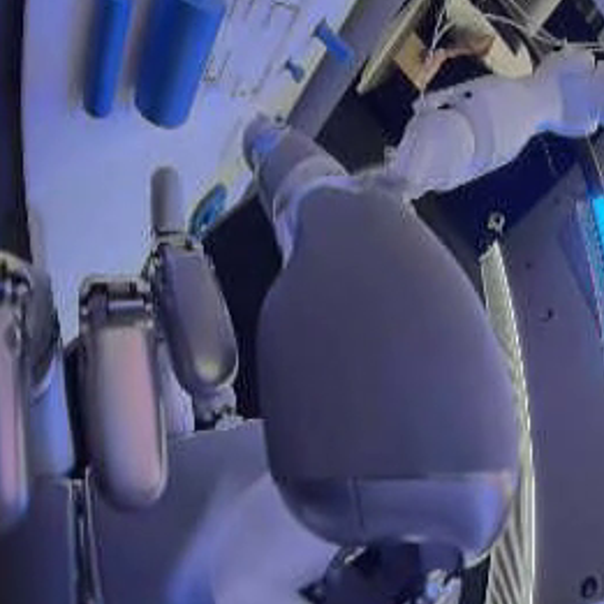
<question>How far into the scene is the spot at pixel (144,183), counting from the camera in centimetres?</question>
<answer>22.2 centimetres</answer>
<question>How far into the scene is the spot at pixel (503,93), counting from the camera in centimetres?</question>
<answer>37.8 centimetres</answer>
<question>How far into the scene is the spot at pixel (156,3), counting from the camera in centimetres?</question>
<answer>10.6 centimetres</answer>
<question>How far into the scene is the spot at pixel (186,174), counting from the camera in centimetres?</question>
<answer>27.7 centimetres</answer>
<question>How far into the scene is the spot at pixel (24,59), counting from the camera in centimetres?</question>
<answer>7.0 centimetres</answer>
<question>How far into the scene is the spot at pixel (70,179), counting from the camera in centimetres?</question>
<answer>14.0 centimetres</answer>
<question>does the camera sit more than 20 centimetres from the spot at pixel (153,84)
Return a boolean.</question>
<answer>False</answer>
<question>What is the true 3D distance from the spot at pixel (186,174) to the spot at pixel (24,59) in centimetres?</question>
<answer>20.8 centimetres</answer>
